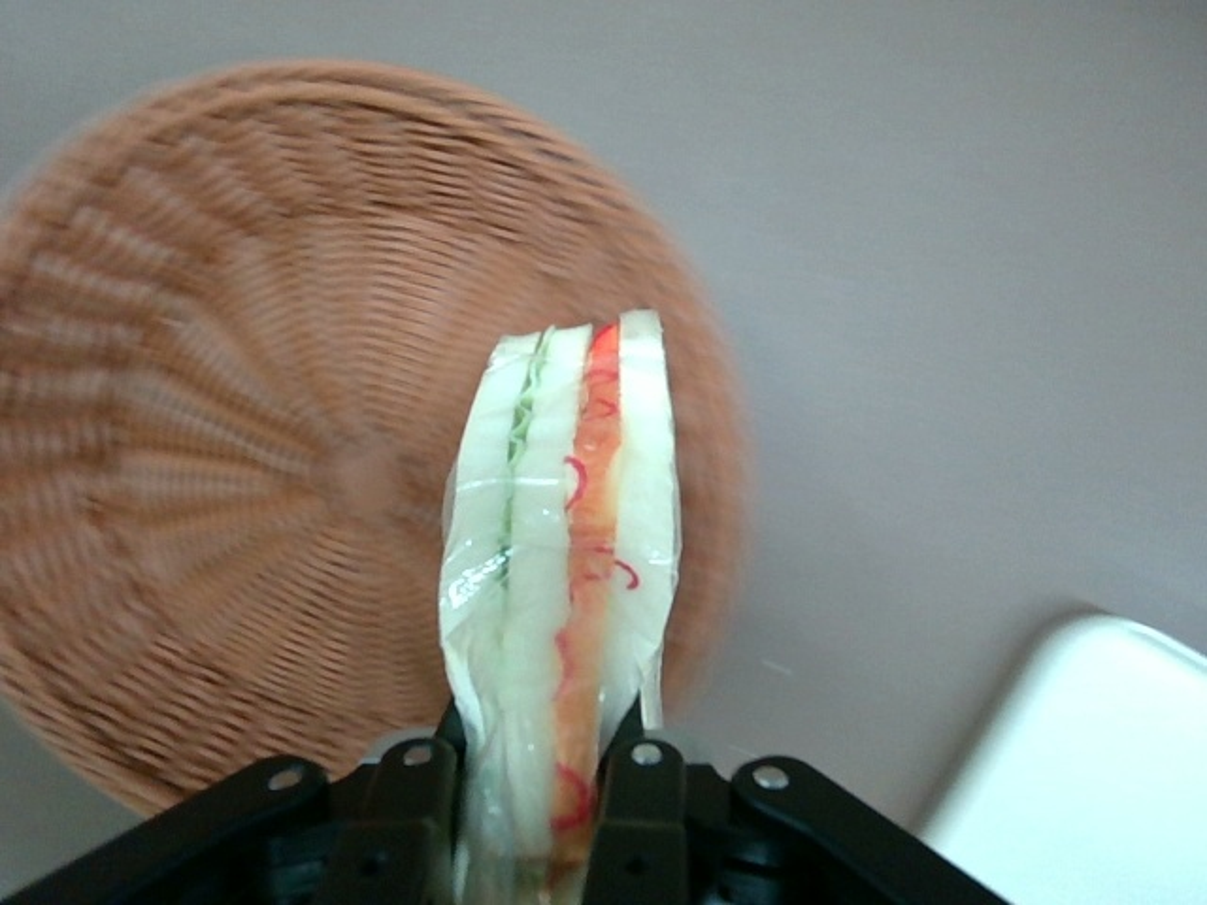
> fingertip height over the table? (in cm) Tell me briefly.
The tips are 15.8 centimeters up.
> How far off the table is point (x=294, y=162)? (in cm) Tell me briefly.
It's 3.1 centimeters up.
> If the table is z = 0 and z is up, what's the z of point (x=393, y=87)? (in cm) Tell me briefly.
It's 5.2 centimeters up.
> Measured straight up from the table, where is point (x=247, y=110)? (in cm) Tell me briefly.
Its height is 5.0 centimeters.
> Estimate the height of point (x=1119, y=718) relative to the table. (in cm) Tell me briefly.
It's 0.0 centimeters up.
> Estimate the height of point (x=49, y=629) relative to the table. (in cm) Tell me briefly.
Its height is 4.2 centimeters.
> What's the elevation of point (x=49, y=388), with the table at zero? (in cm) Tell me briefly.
It's 3.1 centimeters up.
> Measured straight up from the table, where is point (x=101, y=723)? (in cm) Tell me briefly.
Its height is 4.8 centimeters.
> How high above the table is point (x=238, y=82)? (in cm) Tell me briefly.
Its height is 5.6 centimeters.
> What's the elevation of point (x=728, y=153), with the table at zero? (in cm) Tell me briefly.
It's 0.0 centimeters up.
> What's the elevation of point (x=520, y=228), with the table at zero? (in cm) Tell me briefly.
Its height is 2.2 centimeters.
